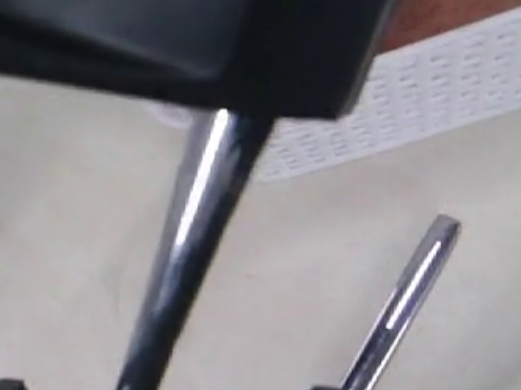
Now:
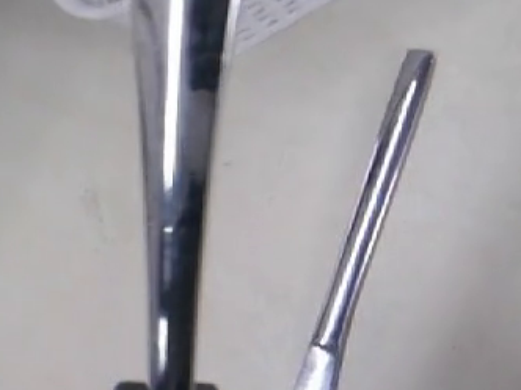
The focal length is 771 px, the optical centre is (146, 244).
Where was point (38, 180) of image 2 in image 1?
[64, 248]
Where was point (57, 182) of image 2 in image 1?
[82, 254]
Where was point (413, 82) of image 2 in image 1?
[437, 243]
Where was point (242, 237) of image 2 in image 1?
[248, 347]
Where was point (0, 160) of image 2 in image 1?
[33, 221]
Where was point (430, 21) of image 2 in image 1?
[462, 191]
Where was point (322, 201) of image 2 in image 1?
[331, 331]
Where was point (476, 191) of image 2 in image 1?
[476, 357]
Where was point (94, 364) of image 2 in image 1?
out of view
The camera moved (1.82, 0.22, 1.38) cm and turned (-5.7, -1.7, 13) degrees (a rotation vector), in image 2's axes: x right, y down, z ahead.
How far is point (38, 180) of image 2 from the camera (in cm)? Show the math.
Same point in image 1: (64, 248)
Lens distortion: small
Without the rotation = (64, 248) rotated by (5.7, 1.7, -13) degrees = (81, 188)
Parallax in x = 81 - 38 = 43 px
Pixels from centre = 81 - 146 = -65 px
Depth = (focal length * move right - pixels from centre * move ahead) / parallax = (771 * 1.82 - (-65) * 1.38) / 43 = (1403.22 - (-89.7)) / 43 = 1492.92 / 43 = 34.7 cm
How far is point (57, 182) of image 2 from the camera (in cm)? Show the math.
Same point in image 1: (82, 254)
Lens distortion: small
Without the rotation = (82, 254) rotated by (5.7, 1.7, -13) degrees = (100, 189)
Parallax in x = 100 - 57 = 43 px
Pixels from centre = 100 - 146 = -46 px
Depth = (focal length * move right - pixels from centre * move ahead) / parallax = (771 * 1.82 - (-46) * 1.38) / 43 = (1403.22 - (-63.48)) / 43 = 1466.7 / 43 = 34.1 cm
